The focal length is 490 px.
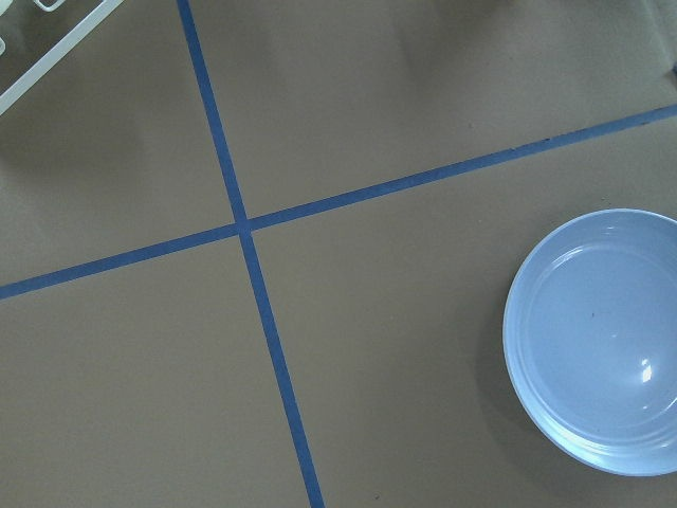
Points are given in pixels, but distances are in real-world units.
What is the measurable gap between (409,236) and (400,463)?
0.175 metres

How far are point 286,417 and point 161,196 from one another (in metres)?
0.199

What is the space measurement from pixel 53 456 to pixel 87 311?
10.8 centimetres

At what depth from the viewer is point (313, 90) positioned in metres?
0.410

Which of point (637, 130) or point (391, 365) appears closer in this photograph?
point (391, 365)

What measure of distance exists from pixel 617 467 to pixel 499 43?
0.350m

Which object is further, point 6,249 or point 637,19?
point 637,19

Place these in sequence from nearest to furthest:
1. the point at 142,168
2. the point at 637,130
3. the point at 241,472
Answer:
the point at 241,472, the point at 142,168, the point at 637,130

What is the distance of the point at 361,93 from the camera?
0.411 m

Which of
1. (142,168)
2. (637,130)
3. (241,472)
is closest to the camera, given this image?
(241,472)

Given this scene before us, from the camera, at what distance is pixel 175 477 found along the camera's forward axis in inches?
14.35

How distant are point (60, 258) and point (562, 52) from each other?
0.449 meters

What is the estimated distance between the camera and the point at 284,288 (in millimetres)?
387

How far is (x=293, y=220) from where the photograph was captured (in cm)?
39.5

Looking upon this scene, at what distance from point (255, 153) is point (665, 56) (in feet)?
1.209

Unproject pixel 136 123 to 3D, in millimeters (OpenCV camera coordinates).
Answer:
(-163, -108, 398)

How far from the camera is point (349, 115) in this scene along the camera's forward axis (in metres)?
0.409

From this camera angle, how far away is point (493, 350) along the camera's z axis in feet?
1.281

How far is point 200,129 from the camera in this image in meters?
0.400

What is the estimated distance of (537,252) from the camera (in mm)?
385

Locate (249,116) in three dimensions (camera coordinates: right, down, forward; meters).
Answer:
(-0.074, -0.115, 0.404)

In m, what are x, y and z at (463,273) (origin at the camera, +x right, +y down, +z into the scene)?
(0.101, 0.013, 0.397)
